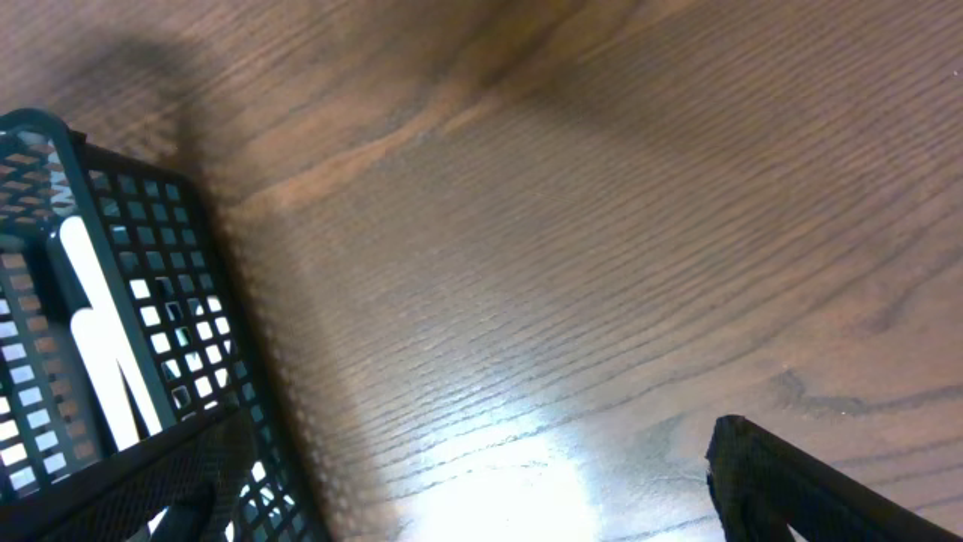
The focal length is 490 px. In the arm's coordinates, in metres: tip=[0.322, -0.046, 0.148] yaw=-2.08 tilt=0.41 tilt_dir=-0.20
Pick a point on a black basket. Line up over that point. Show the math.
Black basket: pixel (62, 437)
Where the gripper would land: (518, 324)
Offset right in the image: about -0.245 m
Offset up in the image: about -0.066 m
Image right, in the arm's axes = (cos(yaw), sin(yaw)) = (cos(-2.08), sin(-2.08)) = (-0.487, -0.873)
Image up, in the arm's axes = (-sin(yaw), cos(yaw)) = (0.873, -0.487)
Move = offset right * image right + offset up * image up = -0.245 * (-0.487, -0.873) + (-0.066) * (0.873, -0.487) = (0.062, 0.246) m
New position = tip + move = (0.322, -0.046) + (0.062, 0.246) = (0.384, 0.200) m
Length of the move = sqrt(0.062^2 + 0.246^2) = 0.254 m
Lined up before the move (within 0.02 m)? 0.254 >= 0.02, so no
